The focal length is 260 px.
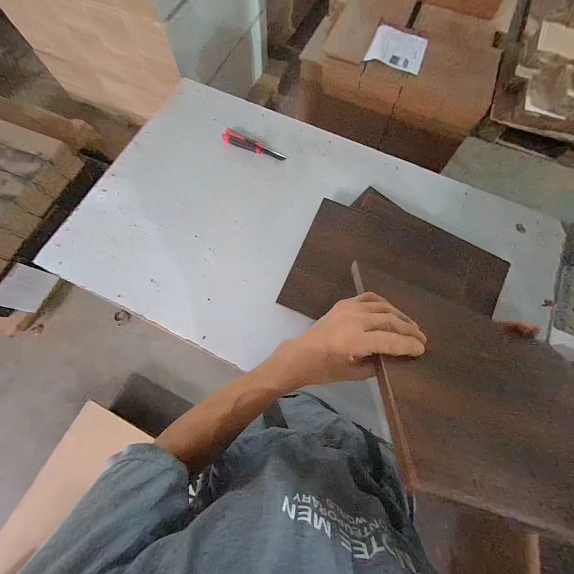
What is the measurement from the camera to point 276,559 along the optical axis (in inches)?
6.87

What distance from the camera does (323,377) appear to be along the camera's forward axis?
10.27 inches

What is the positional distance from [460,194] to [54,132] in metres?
1.937

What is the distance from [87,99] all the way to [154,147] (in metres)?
1.619

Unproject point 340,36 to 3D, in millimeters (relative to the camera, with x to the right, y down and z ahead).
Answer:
(246, -1161, 1191)

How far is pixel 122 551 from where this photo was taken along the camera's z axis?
6.82 inches

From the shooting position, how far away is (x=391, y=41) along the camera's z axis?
105.5 centimetres

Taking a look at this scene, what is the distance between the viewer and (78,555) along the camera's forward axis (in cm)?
16.8

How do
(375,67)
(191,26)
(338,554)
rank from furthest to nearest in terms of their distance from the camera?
1. (191,26)
2. (375,67)
3. (338,554)

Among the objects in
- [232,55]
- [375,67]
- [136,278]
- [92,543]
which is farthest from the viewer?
[232,55]

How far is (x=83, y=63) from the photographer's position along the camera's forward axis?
1.489 metres

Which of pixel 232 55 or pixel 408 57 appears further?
pixel 232 55

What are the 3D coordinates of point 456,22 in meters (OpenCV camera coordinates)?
(0.839, -1.311, 1.271)

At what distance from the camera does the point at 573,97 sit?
5.783ft

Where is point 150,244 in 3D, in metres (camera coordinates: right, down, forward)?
(-0.350, -0.110, 0.658)

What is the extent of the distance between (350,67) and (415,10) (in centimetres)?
49.1

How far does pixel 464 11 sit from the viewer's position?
124.8 cm

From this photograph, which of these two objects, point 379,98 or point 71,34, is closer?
point 379,98

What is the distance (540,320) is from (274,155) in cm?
80.8

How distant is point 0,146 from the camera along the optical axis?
4.180 feet

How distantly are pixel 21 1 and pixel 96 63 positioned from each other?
319 millimetres

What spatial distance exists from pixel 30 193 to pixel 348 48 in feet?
5.398

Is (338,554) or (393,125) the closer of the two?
(338,554)
